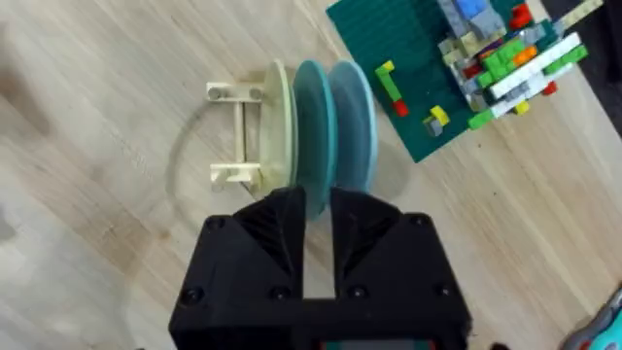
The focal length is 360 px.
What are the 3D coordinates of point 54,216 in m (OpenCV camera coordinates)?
(-0.224, 0.040, 0.305)

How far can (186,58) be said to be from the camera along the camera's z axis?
295 mm

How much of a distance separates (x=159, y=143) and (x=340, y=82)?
0.548ft

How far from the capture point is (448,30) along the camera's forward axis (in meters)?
0.315

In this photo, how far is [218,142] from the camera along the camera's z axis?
1.021 ft

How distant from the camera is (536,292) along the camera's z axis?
390mm

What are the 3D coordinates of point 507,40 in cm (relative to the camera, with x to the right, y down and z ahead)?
(13.1, -8.8, 24.1)

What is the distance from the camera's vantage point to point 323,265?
348 millimetres

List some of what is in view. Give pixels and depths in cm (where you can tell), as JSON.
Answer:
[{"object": "light blue plate", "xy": [355, 116], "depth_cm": 22.2}, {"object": "pale cream plate", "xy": [279, 116]}, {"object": "turquoise plate", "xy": [315, 116], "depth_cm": 22.3}, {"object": "dish rack", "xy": [236, 136], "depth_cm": 30.4}, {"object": "green brick baseplate", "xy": [408, 58], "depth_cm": 31.5}]

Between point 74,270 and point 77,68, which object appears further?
point 74,270

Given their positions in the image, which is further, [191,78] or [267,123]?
[191,78]

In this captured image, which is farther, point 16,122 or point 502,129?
point 502,129

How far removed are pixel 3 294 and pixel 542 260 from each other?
52.5 centimetres

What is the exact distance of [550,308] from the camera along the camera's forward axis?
15.64 inches

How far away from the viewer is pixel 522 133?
1.149 ft

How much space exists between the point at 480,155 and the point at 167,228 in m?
0.304

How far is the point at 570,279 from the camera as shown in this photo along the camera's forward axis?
0.393m

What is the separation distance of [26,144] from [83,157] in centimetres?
4.3
